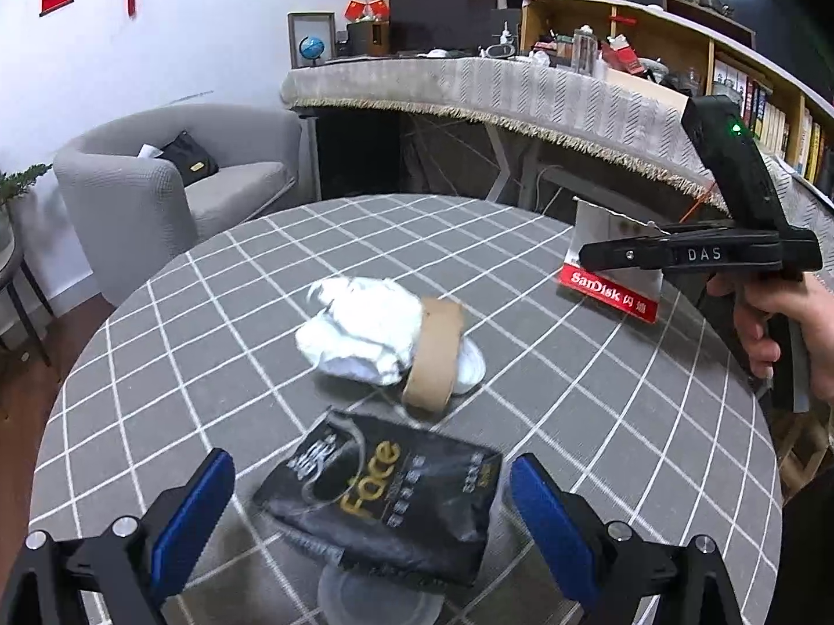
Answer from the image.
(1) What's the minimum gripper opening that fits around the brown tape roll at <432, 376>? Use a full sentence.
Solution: The brown tape roll at <432, 376> is roughly 17 millimetres across.
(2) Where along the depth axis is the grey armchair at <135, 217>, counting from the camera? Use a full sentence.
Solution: The grey armchair at <135, 217> appears at a camera distance of 623 millimetres.
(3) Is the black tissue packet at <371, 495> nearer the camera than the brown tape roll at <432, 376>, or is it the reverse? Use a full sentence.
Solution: When the black tissue packet at <371, 495> and the brown tape roll at <432, 376> are compared by distance to the camera, the closer is the black tissue packet.
